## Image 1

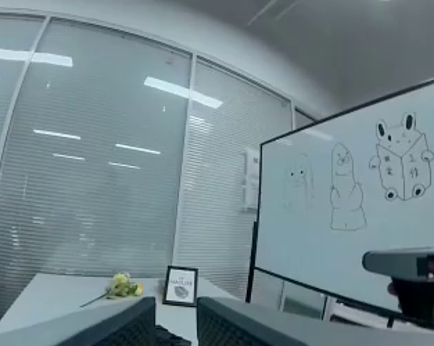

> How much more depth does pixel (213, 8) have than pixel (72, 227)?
roughly 0.89m
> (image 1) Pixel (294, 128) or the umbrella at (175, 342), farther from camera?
pixel (294, 128)
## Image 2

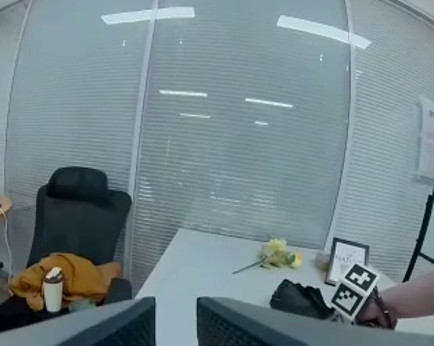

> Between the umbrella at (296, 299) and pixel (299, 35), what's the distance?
roughly 1.25m
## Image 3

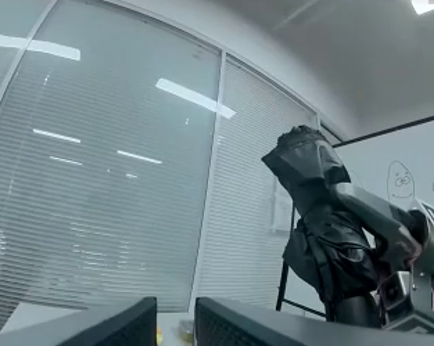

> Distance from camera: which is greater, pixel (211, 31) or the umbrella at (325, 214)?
pixel (211, 31)
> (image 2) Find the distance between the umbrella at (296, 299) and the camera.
roughly 0.46m
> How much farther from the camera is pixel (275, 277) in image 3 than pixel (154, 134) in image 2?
0.25m
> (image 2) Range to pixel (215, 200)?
roughly 1.10m
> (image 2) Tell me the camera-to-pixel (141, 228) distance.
roughly 1.11m
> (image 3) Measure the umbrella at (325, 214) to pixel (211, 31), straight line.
roughly 1.67m
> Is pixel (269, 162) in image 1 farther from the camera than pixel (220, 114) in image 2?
yes
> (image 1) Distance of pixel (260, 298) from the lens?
roughly 1.62m
